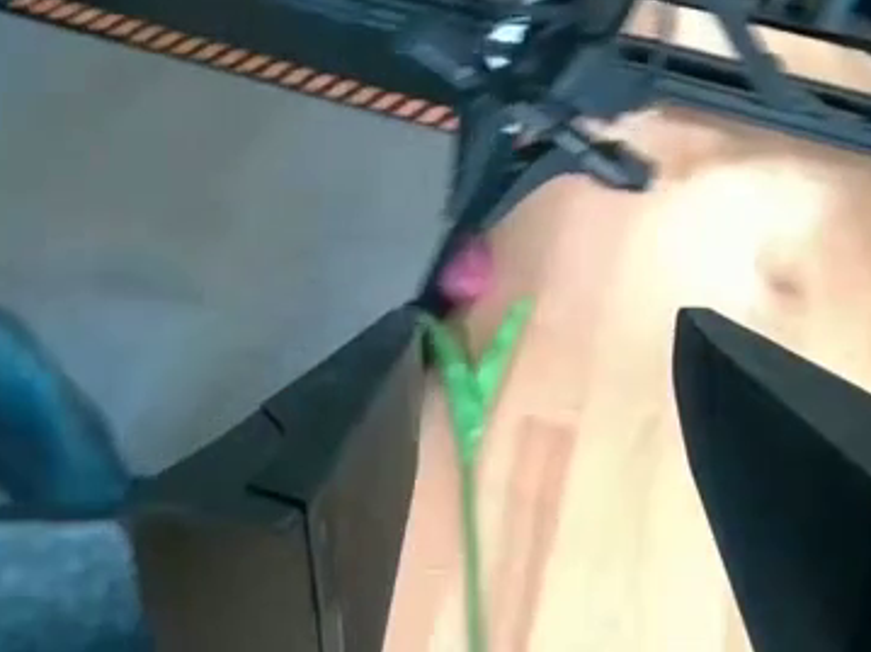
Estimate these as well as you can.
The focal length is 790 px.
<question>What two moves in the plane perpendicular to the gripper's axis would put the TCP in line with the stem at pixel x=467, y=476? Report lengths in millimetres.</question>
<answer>left by 14; down by 241</answer>
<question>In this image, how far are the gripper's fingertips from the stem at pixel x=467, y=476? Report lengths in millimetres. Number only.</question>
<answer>363</answer>
